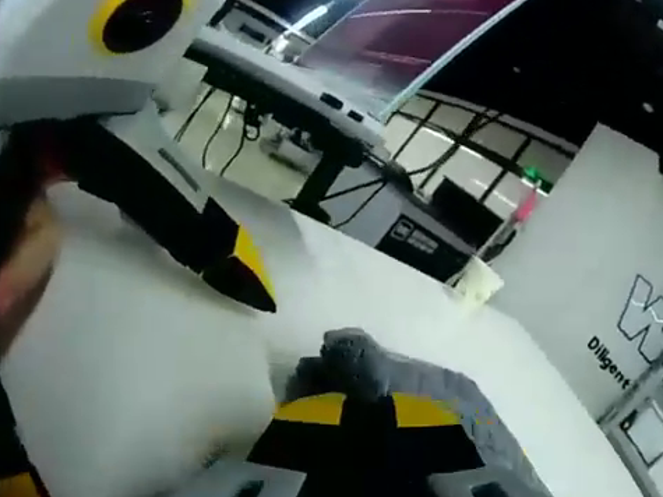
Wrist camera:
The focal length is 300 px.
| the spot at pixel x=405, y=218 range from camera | 2.00 m |
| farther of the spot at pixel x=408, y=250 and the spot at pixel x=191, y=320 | the spot at pixel x=408, y=250 |
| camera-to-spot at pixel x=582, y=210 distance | 1.64 m |
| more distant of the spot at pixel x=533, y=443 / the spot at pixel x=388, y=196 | the spot at pixel x=388, y=196 |
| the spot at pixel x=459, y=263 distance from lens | 2.50 m |
